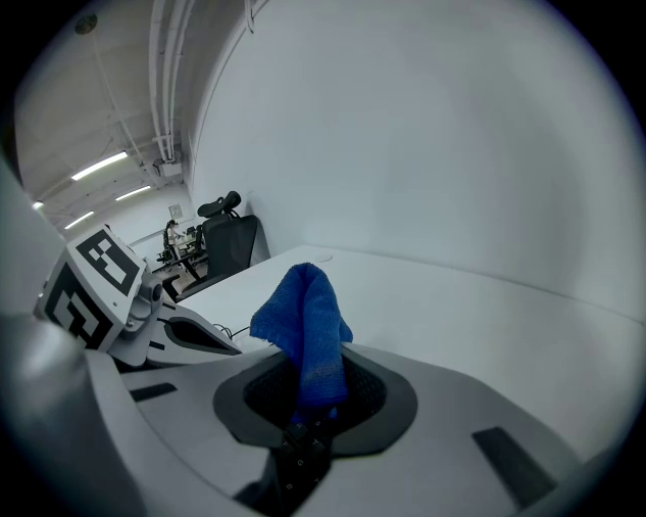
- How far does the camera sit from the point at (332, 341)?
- 83 millimeters
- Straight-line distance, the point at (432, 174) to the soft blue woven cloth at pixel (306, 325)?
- 366 millimeters
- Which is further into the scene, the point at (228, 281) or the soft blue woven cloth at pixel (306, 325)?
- The point at (228, 281)
